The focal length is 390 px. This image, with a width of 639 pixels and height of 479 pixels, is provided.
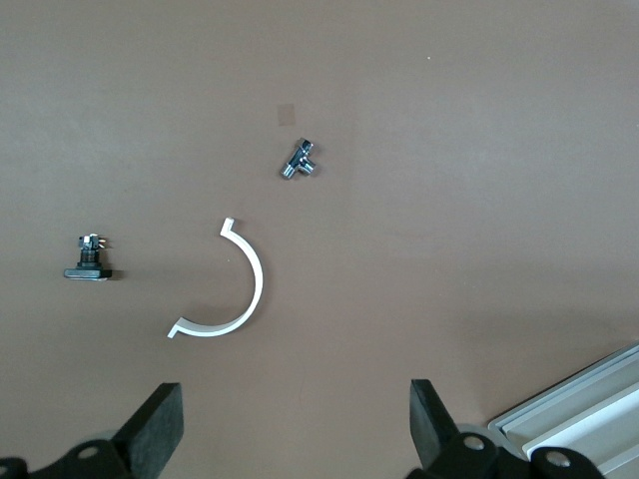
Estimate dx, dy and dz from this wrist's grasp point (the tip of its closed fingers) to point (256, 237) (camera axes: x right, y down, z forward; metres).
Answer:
(-0.086, -0.072, 0.397)

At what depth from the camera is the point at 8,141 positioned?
53.6 cm

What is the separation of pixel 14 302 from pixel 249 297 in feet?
1.134

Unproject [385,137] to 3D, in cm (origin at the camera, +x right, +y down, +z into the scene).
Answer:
(9.0, -15.1, 54.9)

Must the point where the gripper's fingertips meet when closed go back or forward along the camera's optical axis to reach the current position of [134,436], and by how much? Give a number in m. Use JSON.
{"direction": "back", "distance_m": 0.051}

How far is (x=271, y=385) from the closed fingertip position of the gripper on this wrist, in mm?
459

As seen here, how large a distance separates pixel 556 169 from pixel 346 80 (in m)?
0.331

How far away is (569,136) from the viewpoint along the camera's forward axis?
1.820 ft

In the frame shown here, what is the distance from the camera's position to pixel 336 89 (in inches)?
21.23

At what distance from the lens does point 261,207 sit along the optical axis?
0.557m

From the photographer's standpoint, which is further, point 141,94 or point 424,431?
point 141,94

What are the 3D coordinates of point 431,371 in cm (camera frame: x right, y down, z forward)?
(16.8, 19.7, 59.4)

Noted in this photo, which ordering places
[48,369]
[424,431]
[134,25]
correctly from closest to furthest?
[424,431], [134,25], [48,369]

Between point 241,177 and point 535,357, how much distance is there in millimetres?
525

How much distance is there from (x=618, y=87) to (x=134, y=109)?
2.250 ft

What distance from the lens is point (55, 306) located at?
567 mm

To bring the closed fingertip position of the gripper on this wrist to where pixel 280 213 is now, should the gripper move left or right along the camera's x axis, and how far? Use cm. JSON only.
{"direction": "left", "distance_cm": 5.1}

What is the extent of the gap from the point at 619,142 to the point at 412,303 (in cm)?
38.1

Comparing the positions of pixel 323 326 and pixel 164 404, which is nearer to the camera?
pixel 164 404

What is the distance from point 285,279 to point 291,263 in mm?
25

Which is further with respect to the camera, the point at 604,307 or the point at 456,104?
the point at 604,307

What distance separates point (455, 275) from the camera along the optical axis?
57.6cm

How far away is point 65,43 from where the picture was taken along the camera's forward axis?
0.522 m

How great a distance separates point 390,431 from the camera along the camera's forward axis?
60.5 centimetres

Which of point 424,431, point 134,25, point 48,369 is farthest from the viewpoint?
point 48,369

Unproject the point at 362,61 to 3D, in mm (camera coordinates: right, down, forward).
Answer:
(56, -254, 535)

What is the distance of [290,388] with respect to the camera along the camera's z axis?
0.592 m
